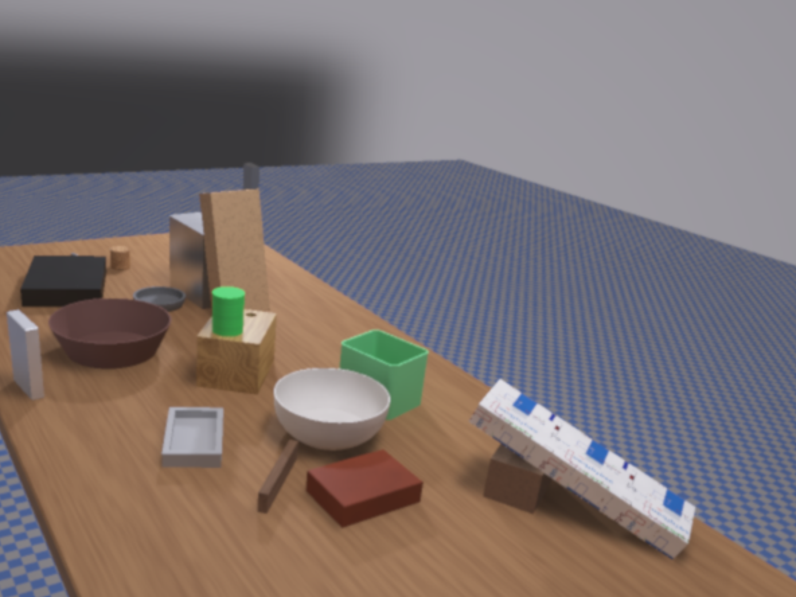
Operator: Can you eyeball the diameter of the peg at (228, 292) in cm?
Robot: 3.6cm
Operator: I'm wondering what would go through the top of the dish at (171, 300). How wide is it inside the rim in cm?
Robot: 6.6cm
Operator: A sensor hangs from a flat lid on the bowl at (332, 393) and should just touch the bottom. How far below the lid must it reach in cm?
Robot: 4.1cm
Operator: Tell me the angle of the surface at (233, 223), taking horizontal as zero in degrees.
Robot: 75°
